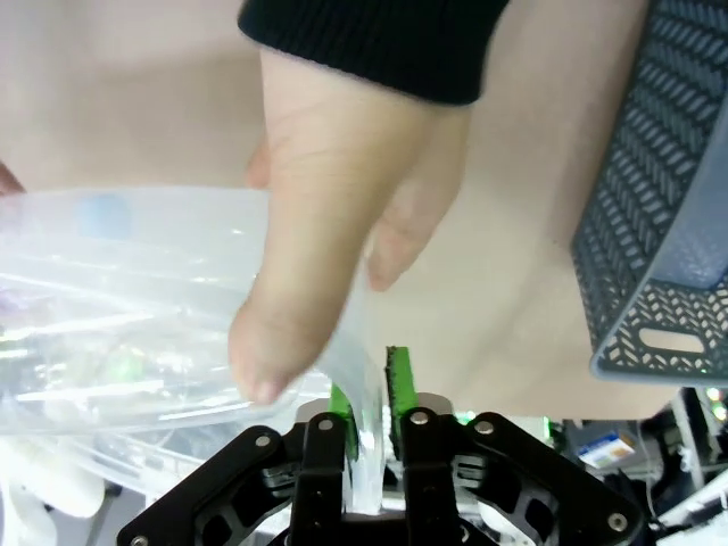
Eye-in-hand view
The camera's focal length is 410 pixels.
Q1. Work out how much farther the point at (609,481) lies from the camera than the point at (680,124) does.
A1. The point at (609,481) is more remote from the camera than the point at (680,124) by 192.3 cm.

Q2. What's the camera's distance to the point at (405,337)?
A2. The point at (405,337) lies at roughly 44.1 cm from the camera.

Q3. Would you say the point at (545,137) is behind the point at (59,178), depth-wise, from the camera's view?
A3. no

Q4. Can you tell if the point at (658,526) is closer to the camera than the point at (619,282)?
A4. no

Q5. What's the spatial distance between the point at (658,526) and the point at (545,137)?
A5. The straight-line distance between the point at (658,526) and the point at (545,137) is 187.0 cm.

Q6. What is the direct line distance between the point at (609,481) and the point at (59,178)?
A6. A string stretched from the point at (609,481) to the point at (59,178) would measure 291.9 cm.

